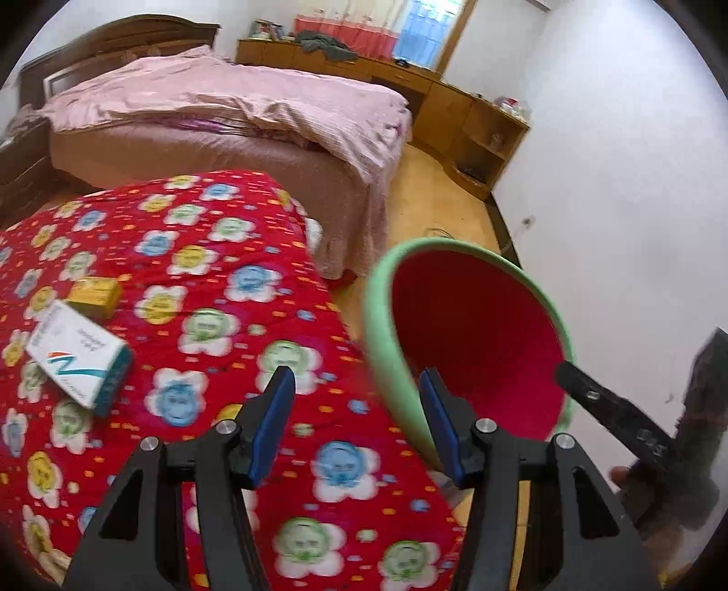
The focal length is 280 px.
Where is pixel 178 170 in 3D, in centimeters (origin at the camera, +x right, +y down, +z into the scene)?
(-56.9, -40.6, 66.5)

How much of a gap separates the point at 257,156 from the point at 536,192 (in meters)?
1.559

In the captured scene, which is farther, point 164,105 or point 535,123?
point 535,123

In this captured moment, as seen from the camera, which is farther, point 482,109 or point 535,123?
point 482,109

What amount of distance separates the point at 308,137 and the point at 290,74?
145.8cm

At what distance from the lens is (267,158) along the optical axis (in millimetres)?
636

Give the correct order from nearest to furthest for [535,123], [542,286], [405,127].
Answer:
[542,286] < [405,127] < [535,123]

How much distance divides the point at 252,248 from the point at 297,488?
187mm

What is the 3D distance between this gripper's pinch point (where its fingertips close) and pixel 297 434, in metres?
0.056

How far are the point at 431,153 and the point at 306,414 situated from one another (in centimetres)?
295.2

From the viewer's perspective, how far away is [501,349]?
0.334 meters

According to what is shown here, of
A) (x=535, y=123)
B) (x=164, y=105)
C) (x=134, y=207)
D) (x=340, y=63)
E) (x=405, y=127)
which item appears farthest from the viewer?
(x=340, y=63)

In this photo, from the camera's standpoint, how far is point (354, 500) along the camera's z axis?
0.415 ft

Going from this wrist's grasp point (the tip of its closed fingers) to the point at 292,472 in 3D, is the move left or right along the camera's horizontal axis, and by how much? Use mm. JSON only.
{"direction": "left", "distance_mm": 37}

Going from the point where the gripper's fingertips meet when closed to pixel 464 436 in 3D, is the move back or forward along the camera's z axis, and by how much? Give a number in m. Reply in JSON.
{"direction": "back", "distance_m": 0.057}

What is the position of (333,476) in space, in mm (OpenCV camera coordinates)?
(-15, 98, 133)

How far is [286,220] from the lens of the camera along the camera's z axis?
0.879 ft

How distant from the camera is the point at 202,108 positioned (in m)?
0.605

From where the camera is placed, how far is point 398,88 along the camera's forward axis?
7.402 feet

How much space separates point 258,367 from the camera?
0.162m

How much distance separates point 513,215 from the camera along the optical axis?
1.602m

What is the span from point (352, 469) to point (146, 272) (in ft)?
0.683

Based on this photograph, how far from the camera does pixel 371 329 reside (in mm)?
182

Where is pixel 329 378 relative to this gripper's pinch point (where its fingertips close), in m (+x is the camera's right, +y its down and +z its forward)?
(-0.019, 0.013, 0.038)

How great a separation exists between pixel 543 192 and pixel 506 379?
1512 mm

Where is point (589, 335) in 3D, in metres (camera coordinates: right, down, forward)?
(0.838, 0.127, 0.765)

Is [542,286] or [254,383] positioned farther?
[542,286]
